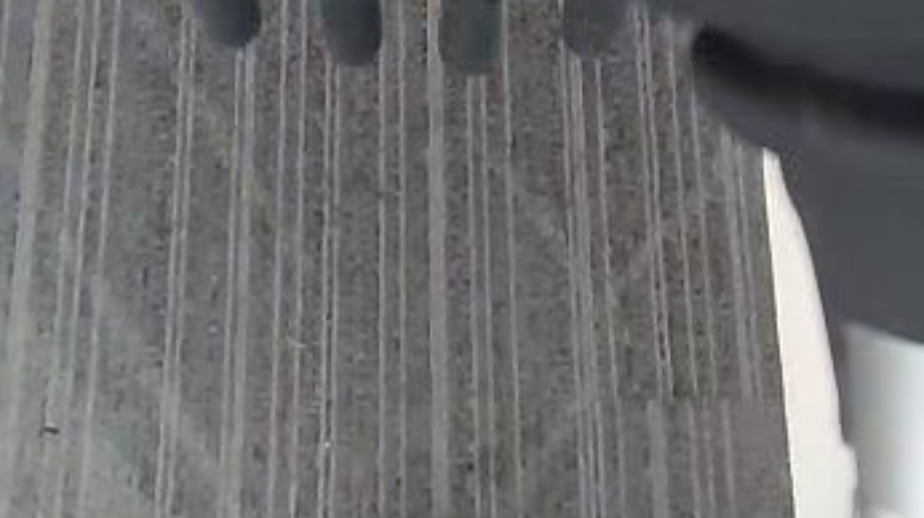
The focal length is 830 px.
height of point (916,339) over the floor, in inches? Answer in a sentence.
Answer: Its height is 22.2 inches.
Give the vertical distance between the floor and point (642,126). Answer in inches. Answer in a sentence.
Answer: It's 0.0 inches up.
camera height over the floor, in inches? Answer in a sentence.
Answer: The camera is at 24.8 inches.
